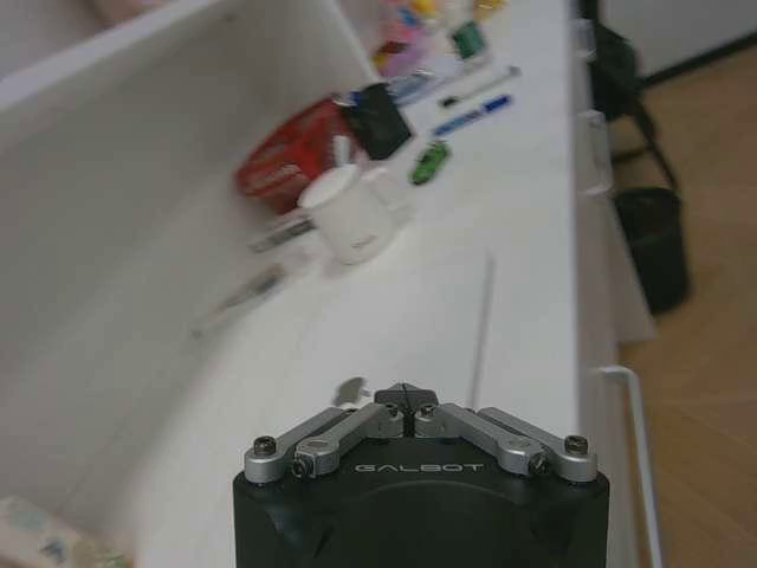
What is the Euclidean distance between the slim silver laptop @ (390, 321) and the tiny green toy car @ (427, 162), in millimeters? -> 316 millimeters
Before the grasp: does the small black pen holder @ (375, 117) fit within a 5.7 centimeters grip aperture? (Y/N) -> N
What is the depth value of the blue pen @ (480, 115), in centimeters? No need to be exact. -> 72 centimeters
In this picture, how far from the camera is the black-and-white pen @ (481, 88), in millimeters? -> 811 millimeters
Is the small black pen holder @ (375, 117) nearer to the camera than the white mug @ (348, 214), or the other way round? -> the white mug
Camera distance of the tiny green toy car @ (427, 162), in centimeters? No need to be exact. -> 67 centimeters
